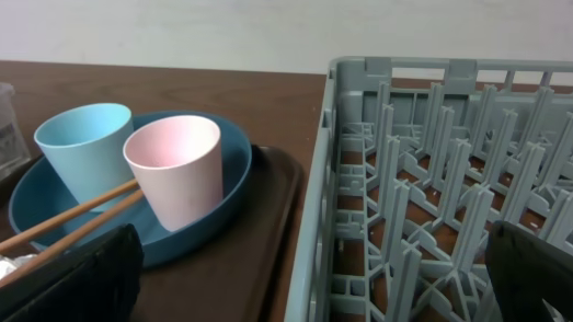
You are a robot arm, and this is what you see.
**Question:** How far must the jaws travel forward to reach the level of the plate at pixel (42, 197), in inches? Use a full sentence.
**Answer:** Moving straight along its axis, the tool tip reaches the level of the plate at pixel (42, 197) after 7.1 in.

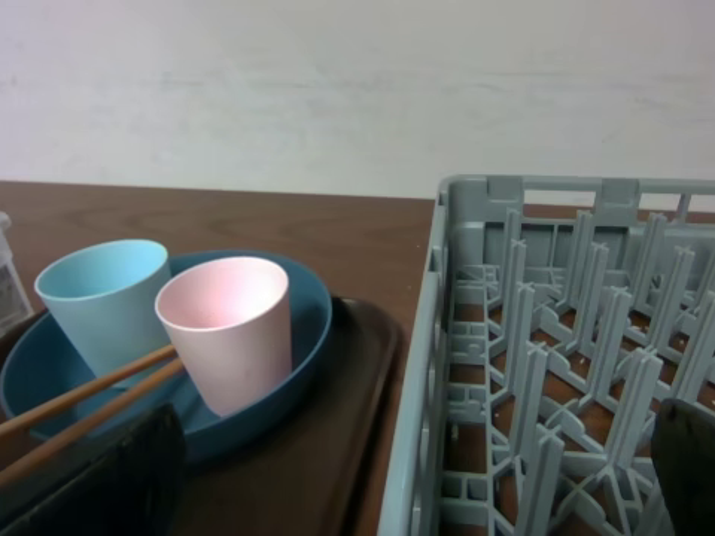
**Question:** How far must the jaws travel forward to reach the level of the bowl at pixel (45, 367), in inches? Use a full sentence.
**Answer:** Moving straight along its axis, the tool tip reaches the level of the bowl at pixel (45, 367) after 7.0 in.

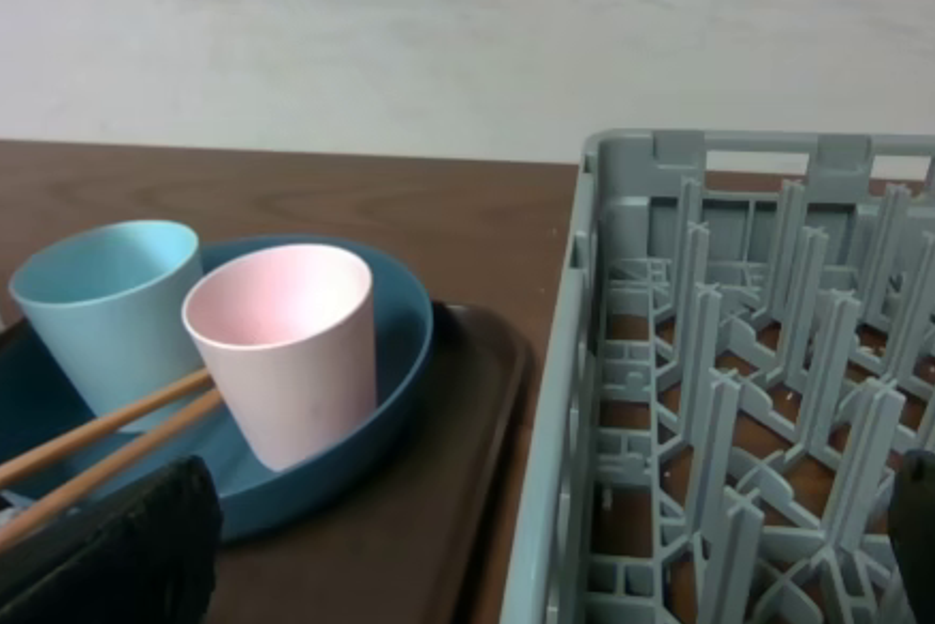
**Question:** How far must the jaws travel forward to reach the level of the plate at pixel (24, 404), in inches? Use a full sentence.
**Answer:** Moving straight along its axis, the tool tip reaches the level of the plate at pixel (24, 404) after 7.1 in.

